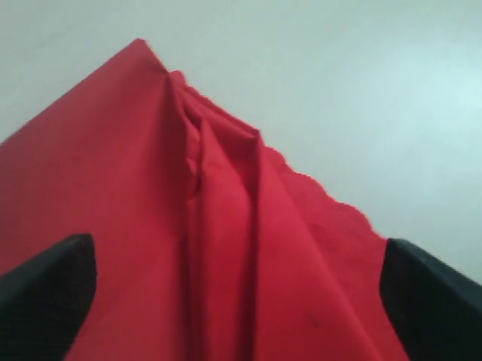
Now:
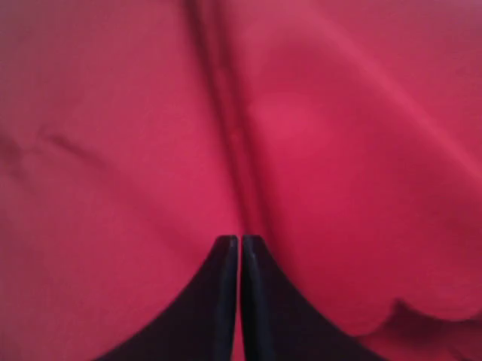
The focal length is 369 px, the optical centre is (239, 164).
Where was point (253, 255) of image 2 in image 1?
on the gripper
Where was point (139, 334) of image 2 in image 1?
on the gripper
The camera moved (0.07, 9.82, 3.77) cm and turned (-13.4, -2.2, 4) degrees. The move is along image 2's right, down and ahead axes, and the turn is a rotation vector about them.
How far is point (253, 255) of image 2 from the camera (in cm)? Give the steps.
Same point in image 1: it moves with the camera, so can't triangulate
Estimated depth: about 10.0 cm
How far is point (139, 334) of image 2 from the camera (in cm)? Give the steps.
Same point in image 1: it moves with the camera, so can't triangulate
Estimated depth: about 6.6 cm
